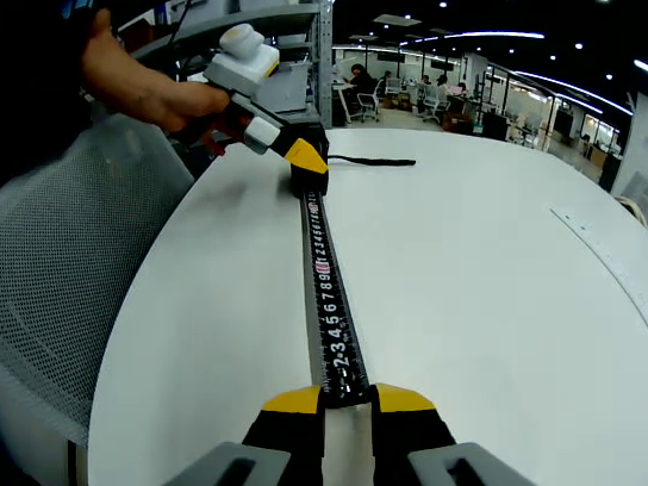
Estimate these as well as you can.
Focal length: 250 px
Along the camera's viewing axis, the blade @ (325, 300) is 16.1 centimeters out.
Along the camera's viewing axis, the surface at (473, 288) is 17.5 centimeters out.
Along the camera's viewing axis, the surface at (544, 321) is 13.8 centimeters out.
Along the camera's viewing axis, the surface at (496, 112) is 394.6 centimeters out.
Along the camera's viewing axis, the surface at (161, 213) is 34.2 centimeters out.
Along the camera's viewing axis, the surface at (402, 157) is 42.3 centimeters out.
